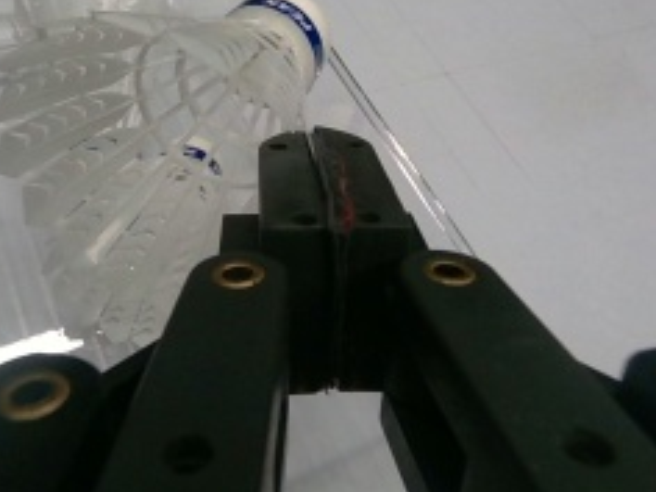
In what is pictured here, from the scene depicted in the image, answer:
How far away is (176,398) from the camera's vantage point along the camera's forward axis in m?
0.059

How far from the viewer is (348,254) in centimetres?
8.8

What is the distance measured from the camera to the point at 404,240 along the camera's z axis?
91 mm

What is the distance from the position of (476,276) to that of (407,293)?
1.0 cm

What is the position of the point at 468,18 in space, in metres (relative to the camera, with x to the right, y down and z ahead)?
(0.083, -0.136, 0.360)

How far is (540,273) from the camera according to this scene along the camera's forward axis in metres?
0.277

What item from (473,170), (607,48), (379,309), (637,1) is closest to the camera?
(379,309)

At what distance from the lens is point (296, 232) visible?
0.088 m

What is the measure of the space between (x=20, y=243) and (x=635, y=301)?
0.860ft

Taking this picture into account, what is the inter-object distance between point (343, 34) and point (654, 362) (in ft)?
0.938

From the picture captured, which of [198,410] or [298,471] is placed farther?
[298,471]

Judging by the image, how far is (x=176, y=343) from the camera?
0.216ft

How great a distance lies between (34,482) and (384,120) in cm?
26.5

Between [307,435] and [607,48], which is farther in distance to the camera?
[607,48]

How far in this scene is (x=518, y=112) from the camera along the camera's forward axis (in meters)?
0.329

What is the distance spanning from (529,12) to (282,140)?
1.030 feet

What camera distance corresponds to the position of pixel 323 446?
8.33 inches

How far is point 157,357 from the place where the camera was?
0.210 ft

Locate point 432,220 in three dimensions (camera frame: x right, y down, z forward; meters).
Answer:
(0.046, -0.011, 0.275)

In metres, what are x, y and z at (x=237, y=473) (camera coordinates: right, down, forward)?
(-0.008, 0.019, 0.051)

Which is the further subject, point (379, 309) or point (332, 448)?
point (332, 448)

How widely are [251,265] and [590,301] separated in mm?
233

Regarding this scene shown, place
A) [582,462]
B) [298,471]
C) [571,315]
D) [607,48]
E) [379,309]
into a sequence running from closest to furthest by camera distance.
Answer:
[582,462], [379,309], [298,471], [571,315], [607,48]
